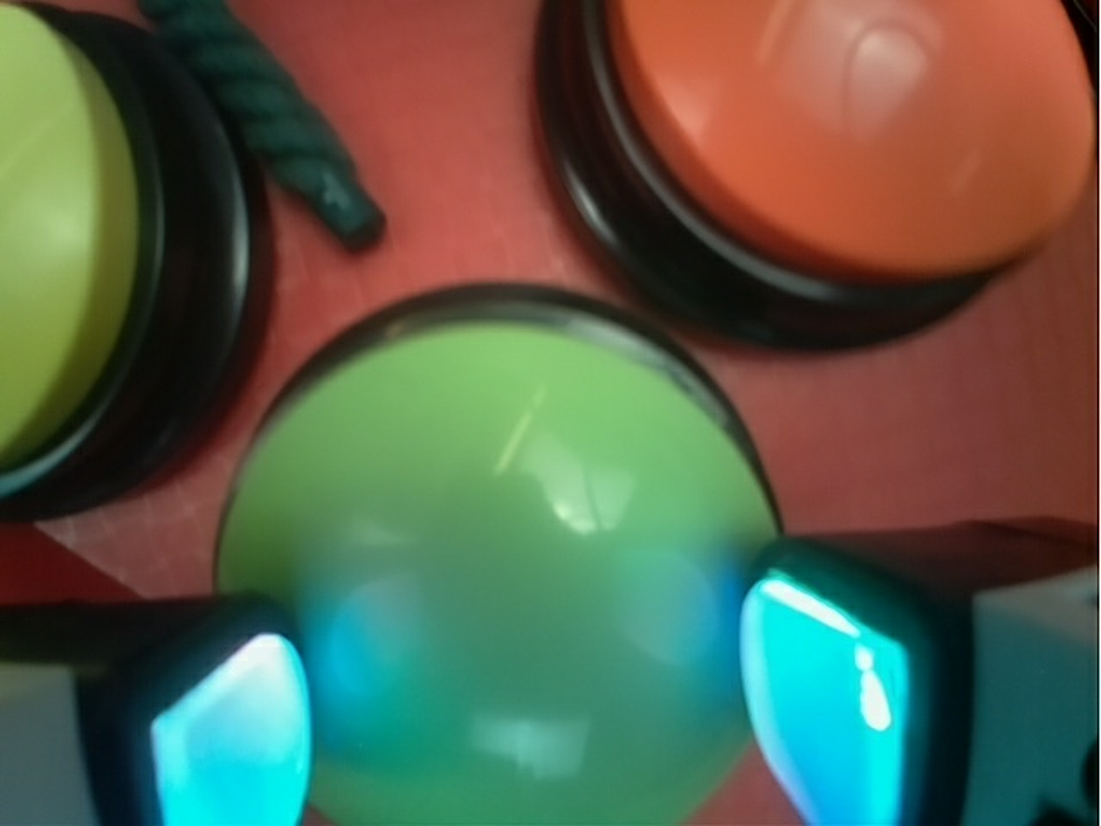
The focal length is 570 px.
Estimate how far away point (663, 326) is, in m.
0.095
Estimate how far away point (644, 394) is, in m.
0.064
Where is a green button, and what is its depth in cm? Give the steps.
Pixel: (506, 532)
Opposite edges: (219, 573), (745, 573)
Size in pixels = 745 − 219 = 526 px
Physical size ≈ 6.4 cm
Distance from the camera = focal length × physical size ÷ size in pixels = 570 × 6.4 ÷ 526 = 6.9 cm
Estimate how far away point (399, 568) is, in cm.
6.4
